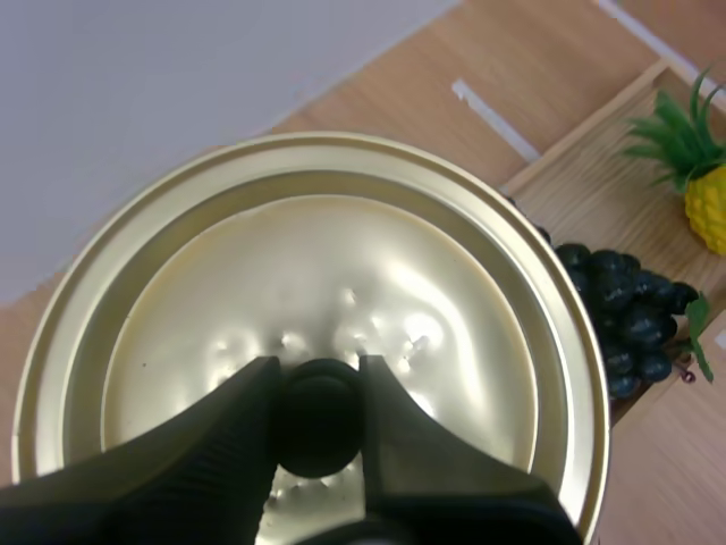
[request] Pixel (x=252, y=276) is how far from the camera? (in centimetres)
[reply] roughly 15.5 centimetres
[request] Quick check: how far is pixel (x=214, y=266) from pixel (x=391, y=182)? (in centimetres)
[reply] roughly 6.9 centimetres
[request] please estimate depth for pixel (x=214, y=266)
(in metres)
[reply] roughly 0.155 metres
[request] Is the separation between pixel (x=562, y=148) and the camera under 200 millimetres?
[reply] nope
